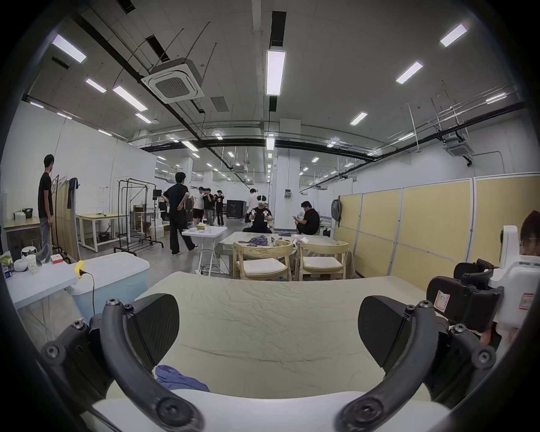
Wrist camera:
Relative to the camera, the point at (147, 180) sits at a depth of 524 centimetres.
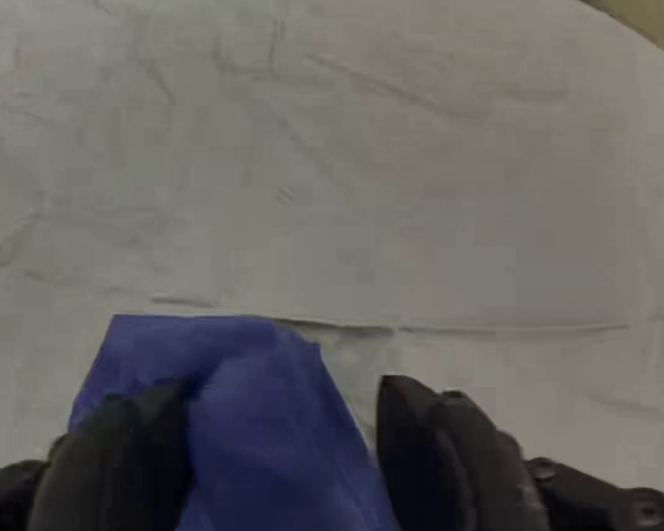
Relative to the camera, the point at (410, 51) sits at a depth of 24 centimetres.
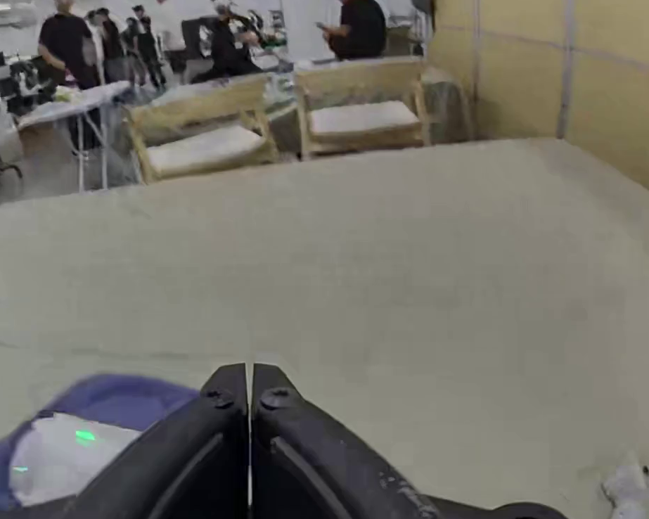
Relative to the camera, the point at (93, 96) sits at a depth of 171 centimetres.
